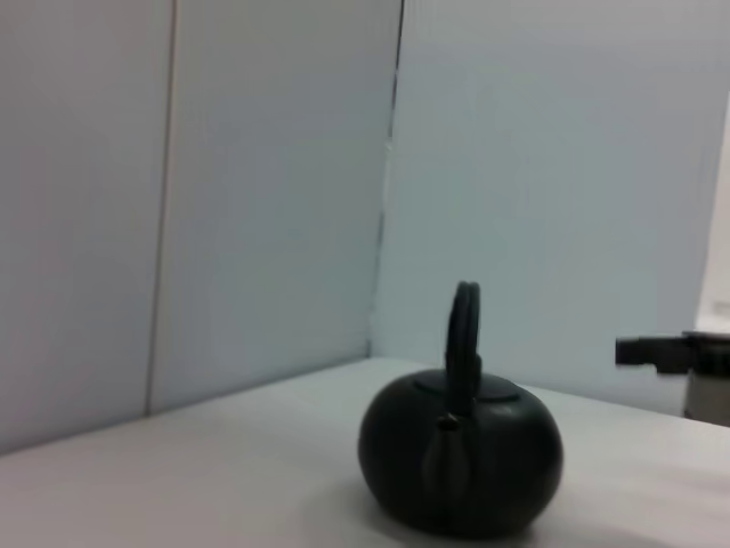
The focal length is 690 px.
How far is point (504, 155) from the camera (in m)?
0.88
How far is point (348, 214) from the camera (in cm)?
88.4
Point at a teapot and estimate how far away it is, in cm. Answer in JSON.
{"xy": [461, 453], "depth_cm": 39.8}
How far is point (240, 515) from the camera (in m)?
0.44
